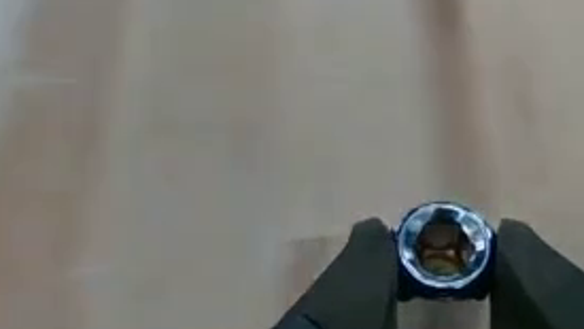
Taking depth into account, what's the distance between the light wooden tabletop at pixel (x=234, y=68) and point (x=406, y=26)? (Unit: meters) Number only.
0.043

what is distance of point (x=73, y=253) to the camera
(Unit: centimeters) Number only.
15.7

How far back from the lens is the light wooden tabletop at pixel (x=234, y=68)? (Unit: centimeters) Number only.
17.1

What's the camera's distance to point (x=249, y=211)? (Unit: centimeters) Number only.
15.2

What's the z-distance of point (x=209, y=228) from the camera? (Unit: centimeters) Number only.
15.2

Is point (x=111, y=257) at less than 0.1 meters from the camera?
nope

